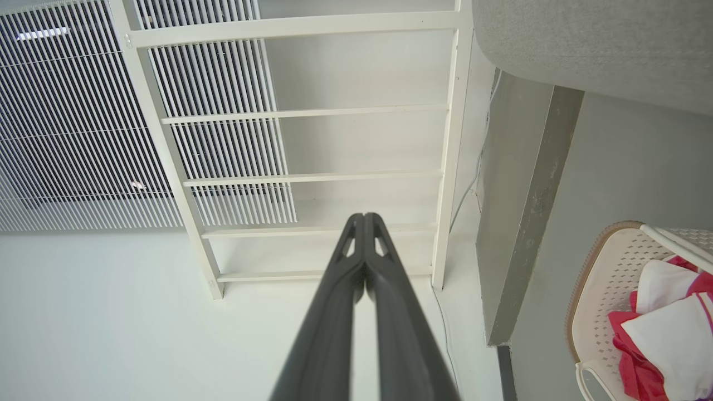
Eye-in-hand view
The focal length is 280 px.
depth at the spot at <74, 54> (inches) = 28.0
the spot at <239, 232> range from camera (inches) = 35.1
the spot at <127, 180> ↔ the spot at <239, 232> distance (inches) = 18.1
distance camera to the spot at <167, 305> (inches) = 38.1
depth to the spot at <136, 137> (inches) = 33.6
